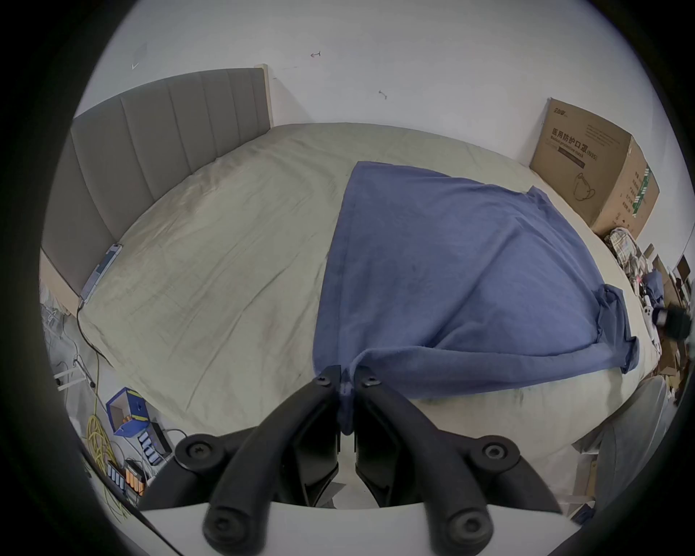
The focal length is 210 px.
**Looking at this photo, would you say the spot at (369, 126) is nearer to the camera than the spot at (454, 374)? Reply YES or NO.**
NO

**distance from camera to the spot at (310, 121), in millimetres? Roughly is fine. Don't use digits.**
eight hundred seventy-six millimetres

**Where along the depth axis is the spot at (383, 214), counting from the camera, in millimetres? Roughly is fine. Don't use digits.**
two hundred eighty-eight millimetres

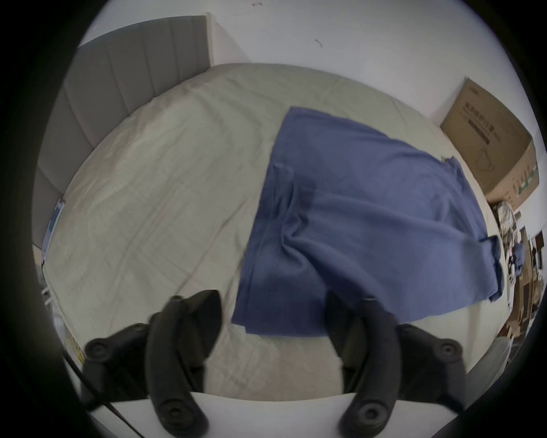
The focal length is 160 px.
**Looking at this photo, would you say the spot at (159, 287) is nearer to the camera than the spot at (396, 113)? Reply YES or NO.**
YES

**distance from camera to the spot at (172, 250), in millimetres? Roughly is fine. Don't use digits.**
one hundred thirty-six millimetres

**Where along the depth axis is the spot at (373, 201), counting from the camera, in millimetres? Roughly is fine. Don't use digits.**
one hundred seventy-eight millimetres

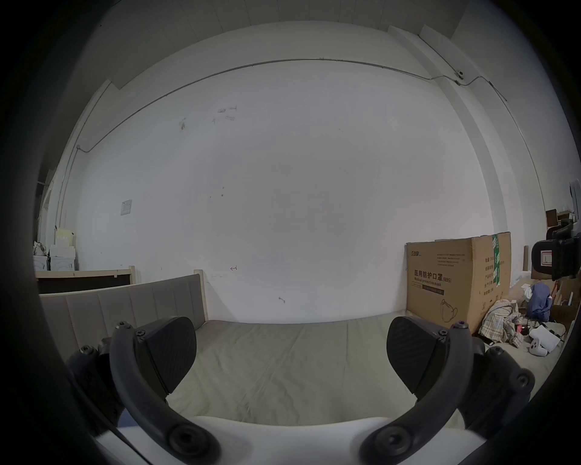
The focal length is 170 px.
**Looking at this photo, would you say the spot at (381, 355) is nearer to the camera than the spot at (225, 227)? Reply YES or NO.**
YES

**distance from camera to the spot at (253, 156), in millimetres? Roughly is fine. Don't use digits.**
one thousand two hundred forty-two millimetres

**Where along the depth axis is the spot at (349, 361), counting from the camera, in millimetres? Roughly is fine. Don't use digits.**
five hundred seventy-six millimetres

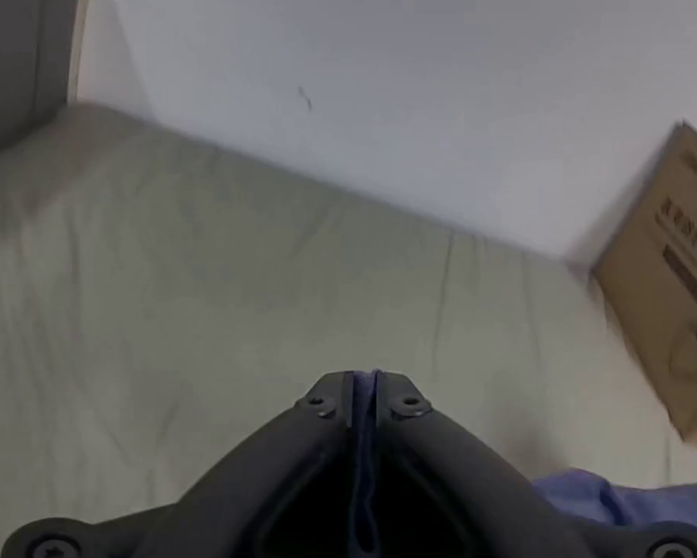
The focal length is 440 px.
**Looking at this photo, would you say the spot at (587, 405) is nearer to the camera than the spot at (345, 196)? Reply YES or NO.**
YES

**distance from camera to the spot at (577, 351), in millimetres? Roughly is fine. Don't use digits.**
eight hundred thirty-nine millimetres

**Where along the depth axis is the spot at (371, 511), counting from the camera, in millimetres? Roughly is fine. Don't use digits.**
ninety-six millimetres

